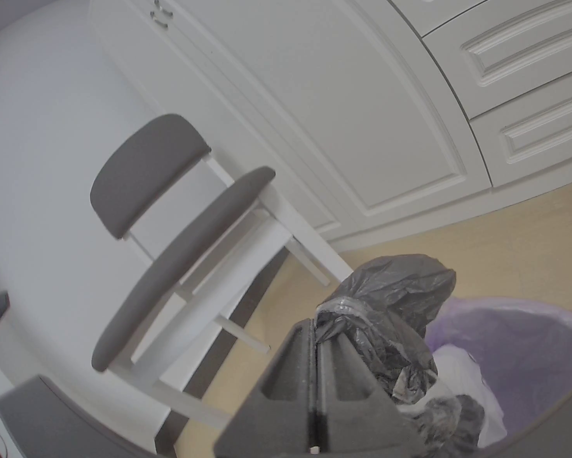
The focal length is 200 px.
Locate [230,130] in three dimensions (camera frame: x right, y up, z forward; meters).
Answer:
(-0.184, 0.310, 0.600)

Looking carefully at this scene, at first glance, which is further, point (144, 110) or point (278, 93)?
point (144, 110)

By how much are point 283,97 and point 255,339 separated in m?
0.74

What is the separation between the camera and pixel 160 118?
50.5 centimetres

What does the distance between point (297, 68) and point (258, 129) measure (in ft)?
0.71

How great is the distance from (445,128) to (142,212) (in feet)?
2.56

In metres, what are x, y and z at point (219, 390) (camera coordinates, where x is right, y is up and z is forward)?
(-0.284, -0.644, 0.673)

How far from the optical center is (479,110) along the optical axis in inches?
9.28

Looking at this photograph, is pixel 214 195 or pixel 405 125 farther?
pixel 214 195

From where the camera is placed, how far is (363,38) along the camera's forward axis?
0.26m

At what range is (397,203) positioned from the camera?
0.49 metres

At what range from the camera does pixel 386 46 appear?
25.5cm

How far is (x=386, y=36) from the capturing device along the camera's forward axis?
24.3cm

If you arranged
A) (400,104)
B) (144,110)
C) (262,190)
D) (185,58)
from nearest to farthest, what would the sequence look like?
(262,190) < (400,104) < (185,58) < (144,110)

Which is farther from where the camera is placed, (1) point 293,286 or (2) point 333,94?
(1) point 293,286

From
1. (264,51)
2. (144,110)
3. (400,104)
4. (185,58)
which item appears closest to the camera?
(400,104)

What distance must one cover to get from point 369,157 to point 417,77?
8.39 inches

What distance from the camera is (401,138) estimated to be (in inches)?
14.59

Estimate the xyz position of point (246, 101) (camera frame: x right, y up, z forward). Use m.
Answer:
(-0.117, 0.346, 0.495)

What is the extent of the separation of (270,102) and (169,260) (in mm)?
447

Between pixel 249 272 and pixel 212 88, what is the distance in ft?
1.85

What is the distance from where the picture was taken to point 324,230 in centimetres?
72.3

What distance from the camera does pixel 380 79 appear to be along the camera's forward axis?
30.6 cm
